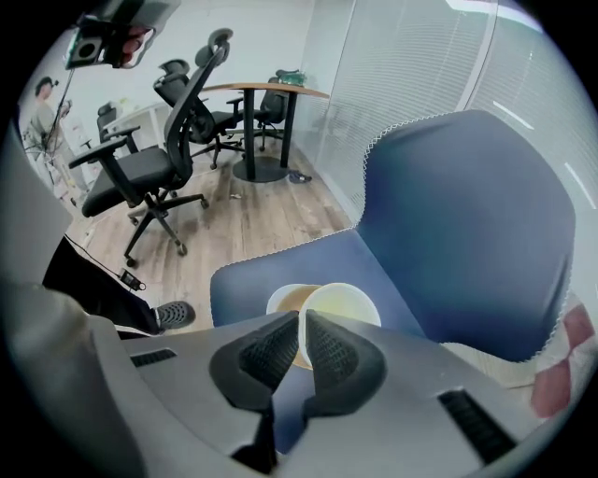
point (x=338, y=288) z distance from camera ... 12.9 centimeters
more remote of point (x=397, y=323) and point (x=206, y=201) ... point (x=206, y=201)
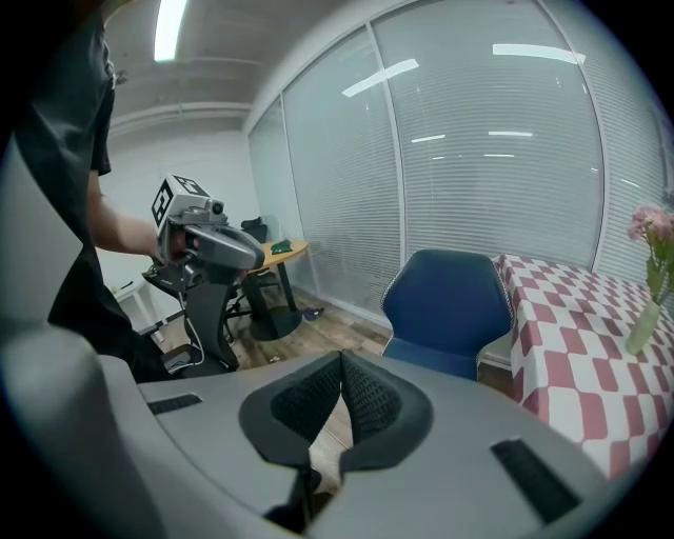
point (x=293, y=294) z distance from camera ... 213.5 centimeters
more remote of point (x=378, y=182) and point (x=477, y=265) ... point (x=378, y=182)
